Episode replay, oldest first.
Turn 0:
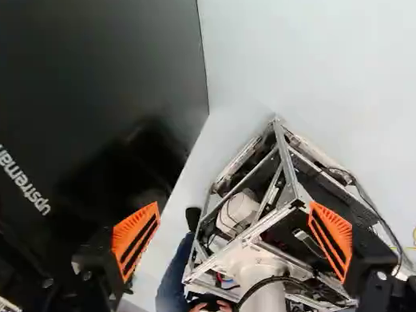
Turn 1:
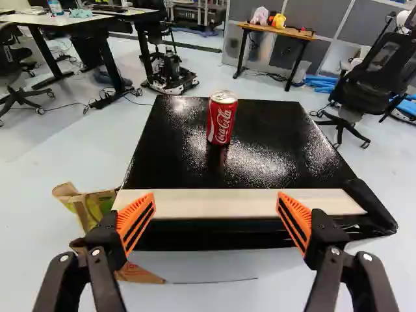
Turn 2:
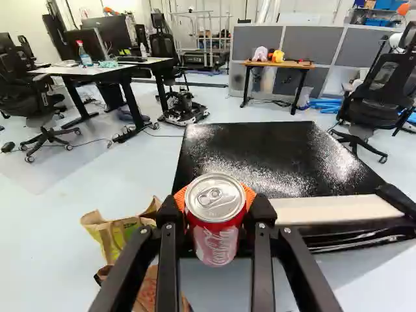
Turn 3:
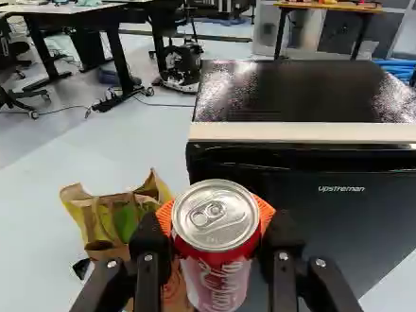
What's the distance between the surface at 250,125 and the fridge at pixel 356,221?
Roughly 256 millimetres
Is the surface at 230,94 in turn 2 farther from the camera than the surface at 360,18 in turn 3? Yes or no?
Yes
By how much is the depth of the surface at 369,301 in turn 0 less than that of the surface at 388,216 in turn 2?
191 millimetres
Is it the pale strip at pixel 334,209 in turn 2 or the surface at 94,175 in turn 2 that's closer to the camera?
The pale strip at pixel 334,209 in turn 2
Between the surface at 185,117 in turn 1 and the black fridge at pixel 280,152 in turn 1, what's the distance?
Roughly 251 millimetres
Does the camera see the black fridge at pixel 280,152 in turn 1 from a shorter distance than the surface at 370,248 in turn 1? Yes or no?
Yes
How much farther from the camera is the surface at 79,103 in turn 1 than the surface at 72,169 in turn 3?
296 millimetres
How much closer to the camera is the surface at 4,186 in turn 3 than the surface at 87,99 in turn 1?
466 millimetres
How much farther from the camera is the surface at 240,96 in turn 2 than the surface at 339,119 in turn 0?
2480 millimetres
